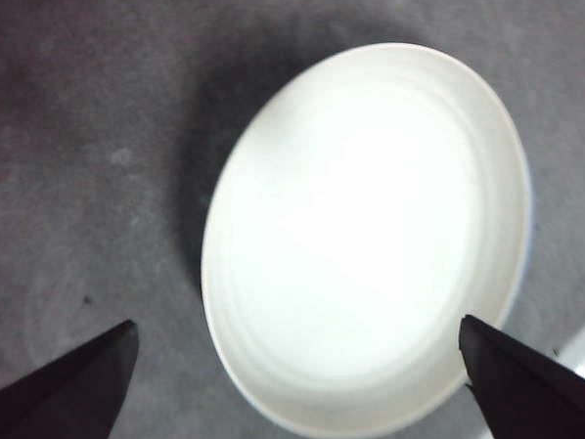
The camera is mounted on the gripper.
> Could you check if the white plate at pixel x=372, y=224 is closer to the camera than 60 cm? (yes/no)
yes
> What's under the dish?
A dark grey surface
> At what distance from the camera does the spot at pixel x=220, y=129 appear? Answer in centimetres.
approximately 22.1 cm
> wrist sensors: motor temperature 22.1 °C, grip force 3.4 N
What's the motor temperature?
22.1 °C
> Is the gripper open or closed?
The gripper is open.
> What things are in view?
White oval dish, dark grey surface, two dark gripper fingers, a pale object at the right edge
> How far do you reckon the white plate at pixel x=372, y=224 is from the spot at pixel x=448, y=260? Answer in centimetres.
approximately 6.3 cm
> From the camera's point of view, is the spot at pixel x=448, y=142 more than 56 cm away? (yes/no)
no
